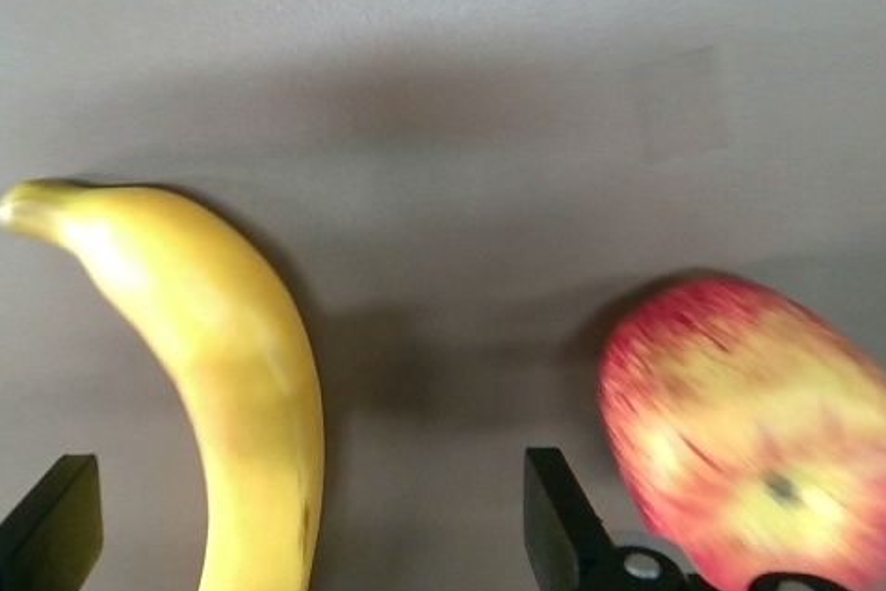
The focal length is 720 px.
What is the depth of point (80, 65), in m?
0.21
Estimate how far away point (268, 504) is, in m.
0.20
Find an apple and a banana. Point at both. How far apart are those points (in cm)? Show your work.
Apple: at (766, 458), depth ≈ 15.6 cm
Banana: at (227, 337), depth ≈ 19.2 cm
Offset across the image ≈ 12.6 cm
Depth offset = 19.2 - 15.6 = 3.6 cm
Total distance = sqrt(offset across the image^2 + depth offset^2) = sqrt(12.6^2 + 3.6^2) = 13.1 cm
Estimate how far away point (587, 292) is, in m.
0.21
